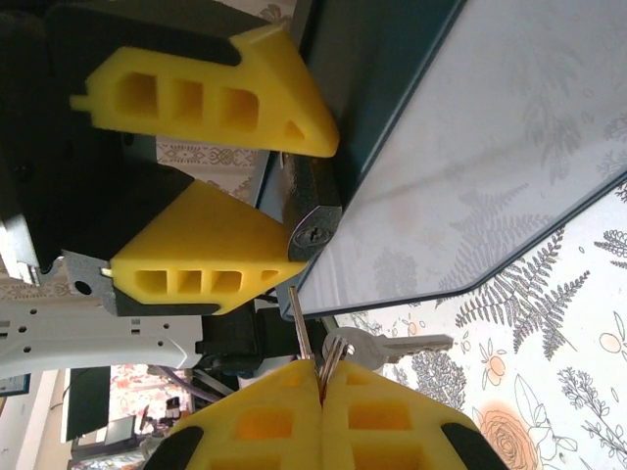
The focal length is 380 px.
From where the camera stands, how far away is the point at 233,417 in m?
0.066

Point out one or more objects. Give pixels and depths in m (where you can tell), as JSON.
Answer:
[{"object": "padlock", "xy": [312, 211], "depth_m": 0.110}, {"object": "key", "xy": [300, 318]}, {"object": "box", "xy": [491, 147]}]

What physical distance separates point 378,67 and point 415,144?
22mm

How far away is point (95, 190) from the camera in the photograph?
12.9 centimetres

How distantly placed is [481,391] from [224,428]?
0.211 m

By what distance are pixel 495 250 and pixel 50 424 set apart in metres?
5.421

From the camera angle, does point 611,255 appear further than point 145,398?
No

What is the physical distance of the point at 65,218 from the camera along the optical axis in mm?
118

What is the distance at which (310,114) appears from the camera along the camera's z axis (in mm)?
99

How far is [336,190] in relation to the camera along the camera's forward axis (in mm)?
114

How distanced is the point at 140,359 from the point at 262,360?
0.433 ft

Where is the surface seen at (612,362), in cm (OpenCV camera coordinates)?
(12.6, 5.4, 16.0)

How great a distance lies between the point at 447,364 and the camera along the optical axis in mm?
257

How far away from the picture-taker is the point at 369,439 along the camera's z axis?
2.34 inches

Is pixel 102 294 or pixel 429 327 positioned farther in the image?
pixel 429 327

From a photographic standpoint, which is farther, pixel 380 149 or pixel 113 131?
pixel 113 131

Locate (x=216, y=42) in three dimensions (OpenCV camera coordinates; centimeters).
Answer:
(-2.2, -4.2, 8.3)

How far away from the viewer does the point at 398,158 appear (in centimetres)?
10.4
